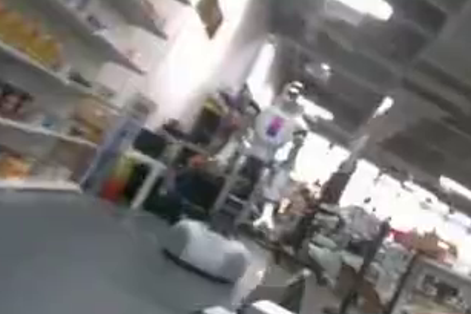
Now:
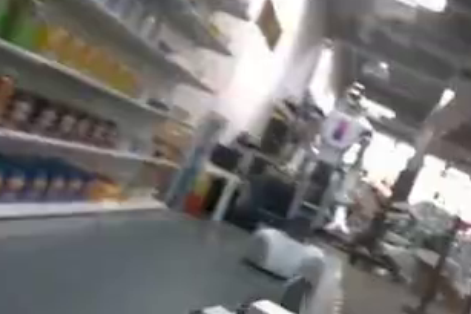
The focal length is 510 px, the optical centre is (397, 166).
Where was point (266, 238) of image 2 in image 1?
[188, 230]
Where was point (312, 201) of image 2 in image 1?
[239, 196]
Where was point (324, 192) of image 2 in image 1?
[253, 187]
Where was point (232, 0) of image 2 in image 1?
out of view
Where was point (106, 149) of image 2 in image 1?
[16, 121]
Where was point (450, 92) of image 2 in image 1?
[388, 100]
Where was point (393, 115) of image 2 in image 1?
[330, 117]
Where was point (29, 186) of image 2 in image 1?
out of view
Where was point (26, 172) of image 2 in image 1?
out of view
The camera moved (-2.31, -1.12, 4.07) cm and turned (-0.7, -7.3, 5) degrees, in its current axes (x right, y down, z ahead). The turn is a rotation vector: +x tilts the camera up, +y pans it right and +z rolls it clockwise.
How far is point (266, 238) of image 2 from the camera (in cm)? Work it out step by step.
Match in image 1: (188, 230)
Lens distortion: small
Without the rotation = (188, 230) rotated by (0.7, 7.3, -5) degrees = (266, 236)
Disparity in y = 236 - 238 = -2 px, too small to triangulate
Depth: about 358.1 cm
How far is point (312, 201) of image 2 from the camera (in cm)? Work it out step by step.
Match in image 1: (239, 196)
Lens distortion: small
Without the rotation = (239, 196) rotated by (0.7, 7.3, -5) degrees = (311, 199)
Disparity in y = 199 - 201 = -2 px, too small to triangulate
Depth: about 397.7 cm
